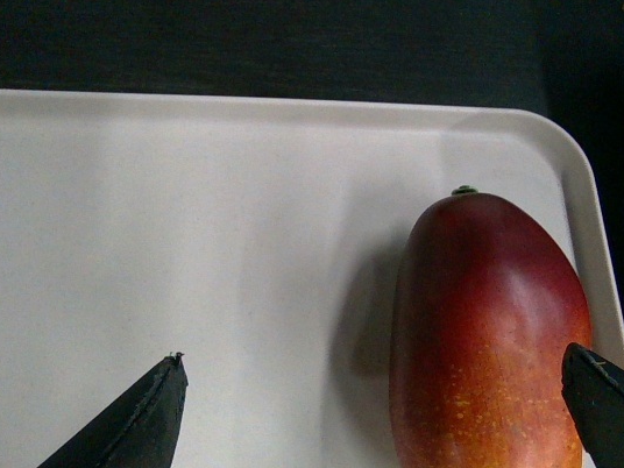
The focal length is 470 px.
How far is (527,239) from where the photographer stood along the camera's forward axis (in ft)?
0.474

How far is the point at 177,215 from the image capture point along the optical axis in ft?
0.647

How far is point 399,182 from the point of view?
0.205 metres

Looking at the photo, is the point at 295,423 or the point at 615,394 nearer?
the point at 615,394

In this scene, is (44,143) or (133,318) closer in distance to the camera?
(133,318)

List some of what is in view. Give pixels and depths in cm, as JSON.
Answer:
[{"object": "mango", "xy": [488, 362], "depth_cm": 12.5}]

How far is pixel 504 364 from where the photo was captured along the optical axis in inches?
4.90

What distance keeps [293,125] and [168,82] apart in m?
0.062

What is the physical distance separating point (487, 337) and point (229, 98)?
5.70 inches

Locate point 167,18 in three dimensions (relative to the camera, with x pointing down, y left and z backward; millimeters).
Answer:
(-104, 70, -232)

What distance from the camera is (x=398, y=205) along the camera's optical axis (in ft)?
0.663

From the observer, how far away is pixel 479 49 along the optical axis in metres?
0.234

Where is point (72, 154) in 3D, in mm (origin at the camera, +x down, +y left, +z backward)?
(-34, 102, -205)

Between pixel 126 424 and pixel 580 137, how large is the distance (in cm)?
22.7

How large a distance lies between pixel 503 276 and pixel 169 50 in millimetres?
182

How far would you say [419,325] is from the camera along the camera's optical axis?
138mm

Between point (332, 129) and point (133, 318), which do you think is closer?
point (133, 318)

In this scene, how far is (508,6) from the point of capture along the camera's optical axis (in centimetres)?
24.5
